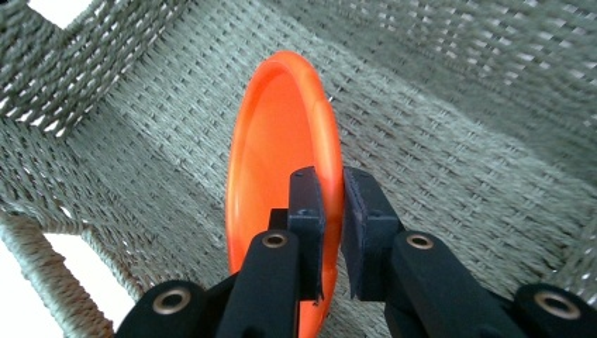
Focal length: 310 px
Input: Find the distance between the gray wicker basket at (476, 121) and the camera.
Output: The camera is 22.0 cm from the gray wicker basket at (476, 121).
